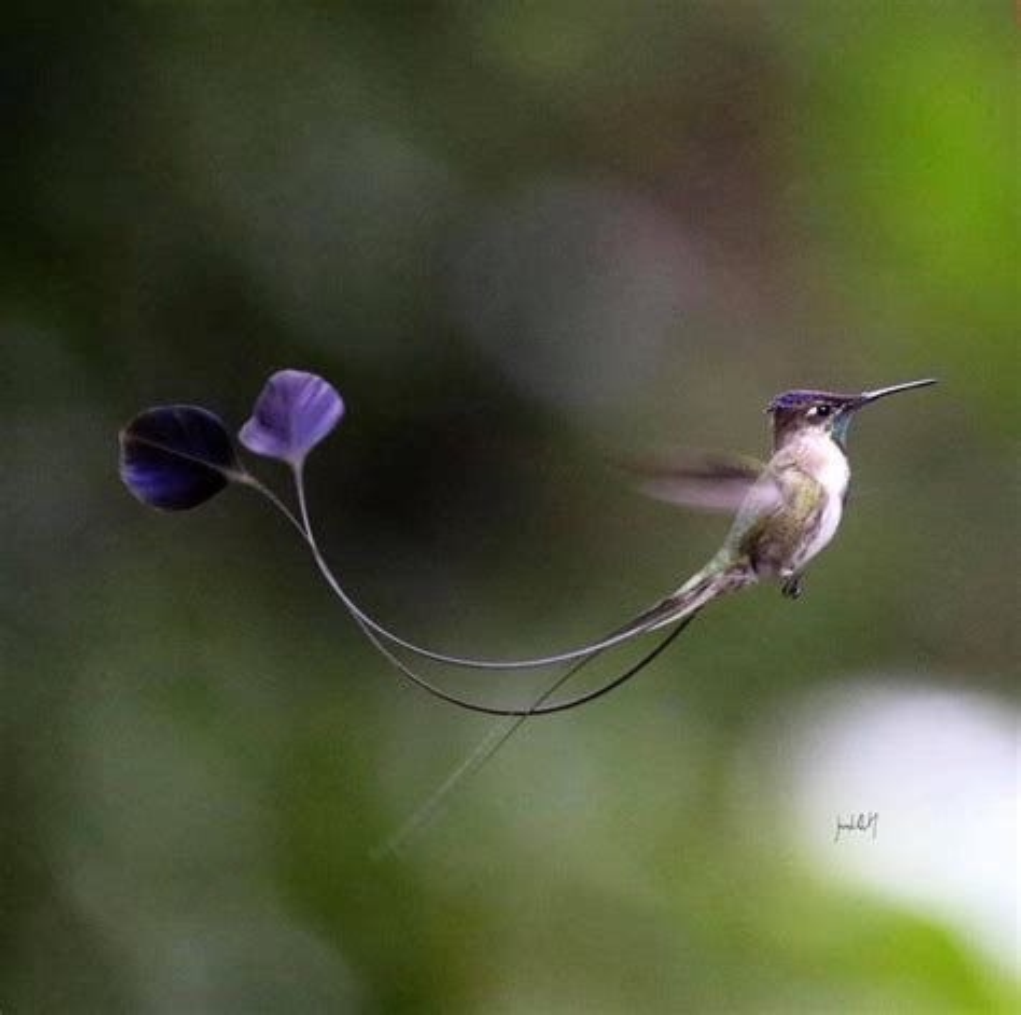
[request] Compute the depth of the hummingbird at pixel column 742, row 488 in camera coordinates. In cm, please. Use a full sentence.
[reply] Along the camera's viewing axis, the hummingbird at pixel column 742, row 488 is 42 centimetres out.
